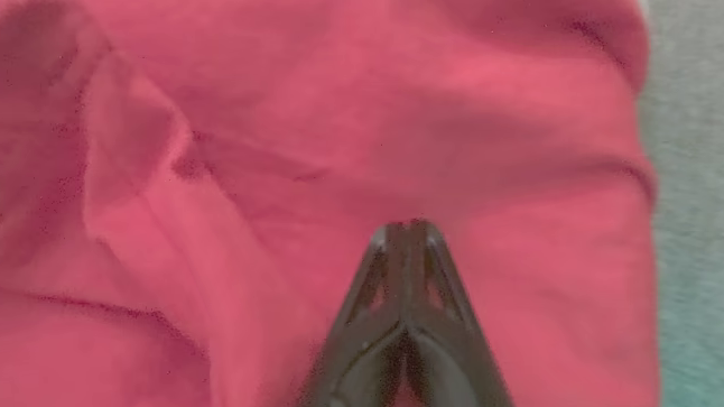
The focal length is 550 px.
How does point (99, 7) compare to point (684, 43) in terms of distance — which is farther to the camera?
point (684, 43)

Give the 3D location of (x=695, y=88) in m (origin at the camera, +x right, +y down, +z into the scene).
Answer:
(0.083, -0.029, 0.130)

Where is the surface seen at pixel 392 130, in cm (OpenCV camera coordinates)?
(0.6, -1.4, 10.4)

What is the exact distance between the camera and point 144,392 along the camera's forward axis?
92mm

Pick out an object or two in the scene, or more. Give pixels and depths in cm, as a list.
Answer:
- red cloth [241, 139]: 10.7 cm

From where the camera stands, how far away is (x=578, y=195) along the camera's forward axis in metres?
0.101

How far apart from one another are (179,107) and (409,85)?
4.4cm

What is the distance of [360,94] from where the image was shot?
0.346 ft

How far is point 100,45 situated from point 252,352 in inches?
2.56

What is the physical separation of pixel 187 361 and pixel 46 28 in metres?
0.064

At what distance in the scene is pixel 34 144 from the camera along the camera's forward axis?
0.333 feet

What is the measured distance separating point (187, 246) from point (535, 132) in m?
0.065

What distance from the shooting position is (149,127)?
101 mm

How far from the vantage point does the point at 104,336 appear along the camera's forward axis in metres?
0.098

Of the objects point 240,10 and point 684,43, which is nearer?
point 240,10

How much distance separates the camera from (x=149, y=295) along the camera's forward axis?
0.092 m

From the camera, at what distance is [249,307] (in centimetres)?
8.4
